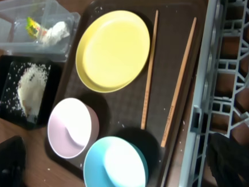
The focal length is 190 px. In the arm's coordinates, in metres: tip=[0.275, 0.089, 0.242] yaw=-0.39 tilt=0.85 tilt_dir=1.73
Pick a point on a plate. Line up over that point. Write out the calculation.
Plate: pixel (112, 49)
Going straight down, the gripper lands at: (191, 140)
Offset right in the image: about -0.147 m
Offset up in the image: about 0.192 m
Image right, in the arm's axes = (cos(yaw), sin(yaw)) = (cos(-0.39), sin(-0.39)) = (0.925, -0.380)
Image up, in the arm's axes = (-sin(yaw), cos(yaw)) = (0.380, 0.925)
Move = offset right * image right + offset up * image up = -0.147 * (0.925, -0.380) + 0.192 * (0.380, 0.925) = (-0.063, 0.233) m
Goal = tip + move = (0.275, 0.089) + (-0.063, 0.233) = (0.212, 0.322) m
Distance to move = sqrt((-0.063)^2 + 0.233^2) = 0.241 m
Already lined up (within 0.02 m)? 0.241 >= 0.02, so no
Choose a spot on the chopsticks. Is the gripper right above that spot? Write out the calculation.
Chopsticks: pixel (149, 73)
Going straight down, the gripper lands at: (191, 140)
Offset right in the image: about -0.063 m
Offset up in the image: about 0.122 m
Image right, in the arm's axes = (cos(yaw), sin(yaw)) = (cos(-0.39), sin(-0.39)) = (0.925, -0.380)
Image up, in the arm's axes = (-sin(yaw), cos(yaw)) = (0.380, 0.925)
Move = offset right * image right + offset up * image up = -0.063 * (0.925, -0.380) + 0.122 * (0.380, 0.925) = (-0.012, 0.137) m
Goal = tip + move = (0.275, 0.089) + (-0.012, 0.137) = (0.263, 0.226) m
Distance to move = sqrt((-0.012)^2 + 0.137^2) = 0.138 m
Lined up (within 0.02 m)? 0.138 >= 0.02, so no
